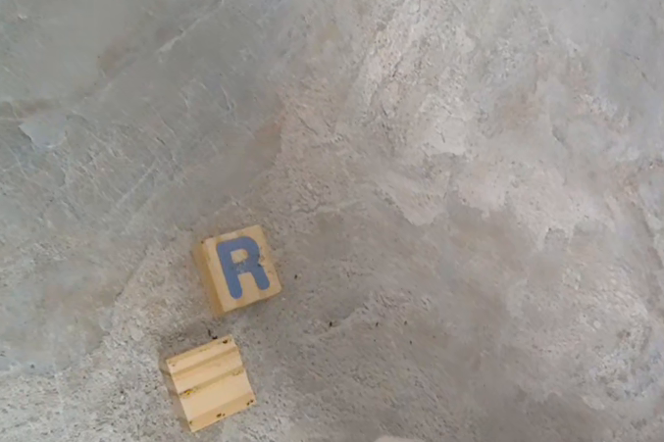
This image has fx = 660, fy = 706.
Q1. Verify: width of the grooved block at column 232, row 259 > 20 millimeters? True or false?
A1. True

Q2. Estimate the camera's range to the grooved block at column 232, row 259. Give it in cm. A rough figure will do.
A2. 28 centimeters

